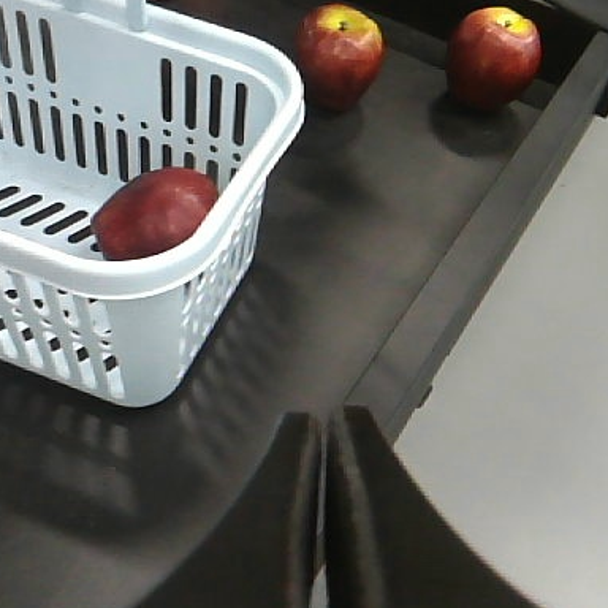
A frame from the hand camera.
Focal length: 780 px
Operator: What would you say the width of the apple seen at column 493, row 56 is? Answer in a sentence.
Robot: I'd put it at 7.6 cm.
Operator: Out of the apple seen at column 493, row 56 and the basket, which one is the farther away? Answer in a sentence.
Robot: It would be the apple.
